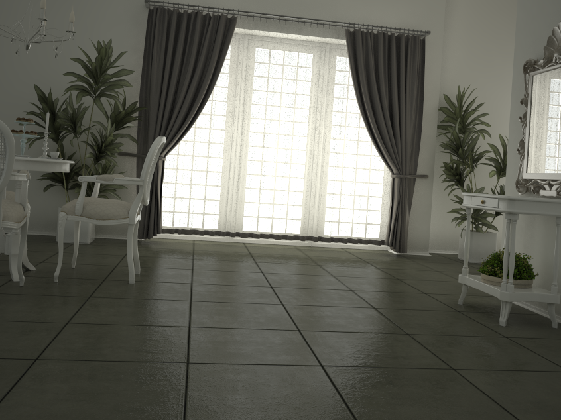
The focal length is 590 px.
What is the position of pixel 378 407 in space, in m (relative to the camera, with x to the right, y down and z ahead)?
(0.36, 0.72, 2.21)

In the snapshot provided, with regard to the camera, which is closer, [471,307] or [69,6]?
[471,307]

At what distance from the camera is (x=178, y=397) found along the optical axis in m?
2.16

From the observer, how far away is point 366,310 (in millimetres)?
3833

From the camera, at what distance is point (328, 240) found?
684cm

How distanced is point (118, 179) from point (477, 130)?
4596 millimetres

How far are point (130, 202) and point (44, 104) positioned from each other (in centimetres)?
143

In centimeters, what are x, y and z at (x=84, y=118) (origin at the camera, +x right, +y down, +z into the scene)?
(-218, -101, 647)

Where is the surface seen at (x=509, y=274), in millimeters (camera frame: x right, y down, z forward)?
(1419, 398, 3650)

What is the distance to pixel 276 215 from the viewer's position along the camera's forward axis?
268 inches

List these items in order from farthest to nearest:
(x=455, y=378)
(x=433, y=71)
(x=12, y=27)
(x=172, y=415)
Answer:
(x=433, y=71) → (x=12, y=27) → (x=455, y=378) → (x=172, y=415)

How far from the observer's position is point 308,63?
6.74 m

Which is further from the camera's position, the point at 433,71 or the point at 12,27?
the point at 433,71

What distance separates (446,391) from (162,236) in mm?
4958

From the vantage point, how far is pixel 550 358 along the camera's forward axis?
3.02 meters

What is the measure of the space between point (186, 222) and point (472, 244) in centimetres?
326

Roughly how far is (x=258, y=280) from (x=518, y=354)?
83.4 inches

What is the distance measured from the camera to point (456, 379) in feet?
8.46

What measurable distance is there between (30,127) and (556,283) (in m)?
5.40

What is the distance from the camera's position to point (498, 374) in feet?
8.84

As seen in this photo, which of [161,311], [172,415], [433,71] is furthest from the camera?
[433,71]

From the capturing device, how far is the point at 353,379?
8.18 ft

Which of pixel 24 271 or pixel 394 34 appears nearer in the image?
pixel 24 271
